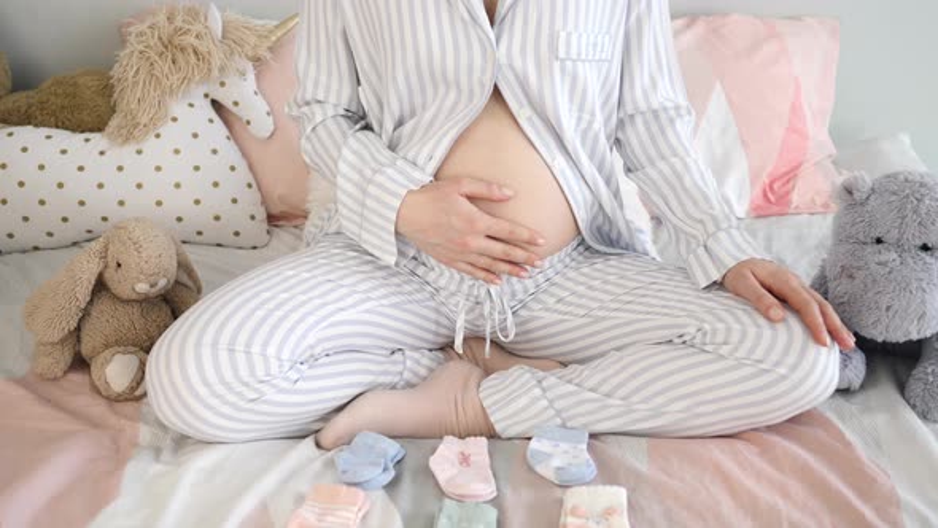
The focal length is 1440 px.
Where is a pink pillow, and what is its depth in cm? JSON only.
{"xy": [763, 108], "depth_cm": 226.2}
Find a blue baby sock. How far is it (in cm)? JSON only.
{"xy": [368, 460], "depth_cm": 158.9}
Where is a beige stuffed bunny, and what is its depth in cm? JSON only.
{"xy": [112, 306], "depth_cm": 184.5}
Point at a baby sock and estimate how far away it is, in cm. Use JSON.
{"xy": [465, 469], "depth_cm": 159.1}
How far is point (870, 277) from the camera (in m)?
1.732
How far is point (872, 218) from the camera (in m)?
1.752
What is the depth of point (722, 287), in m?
1.761
